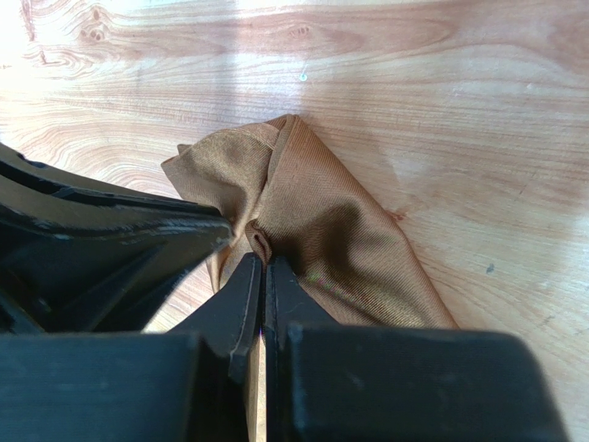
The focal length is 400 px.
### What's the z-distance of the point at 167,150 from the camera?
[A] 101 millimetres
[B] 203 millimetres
B

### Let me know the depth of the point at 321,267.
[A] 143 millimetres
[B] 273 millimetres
A

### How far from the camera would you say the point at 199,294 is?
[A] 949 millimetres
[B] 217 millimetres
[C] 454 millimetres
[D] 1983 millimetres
B

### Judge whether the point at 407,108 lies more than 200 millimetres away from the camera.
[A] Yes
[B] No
B

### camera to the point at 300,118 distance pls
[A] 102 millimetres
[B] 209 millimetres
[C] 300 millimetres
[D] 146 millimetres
D

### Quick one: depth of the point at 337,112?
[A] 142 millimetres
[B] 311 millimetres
A

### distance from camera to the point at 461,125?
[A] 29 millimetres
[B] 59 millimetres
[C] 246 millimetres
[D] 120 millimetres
D

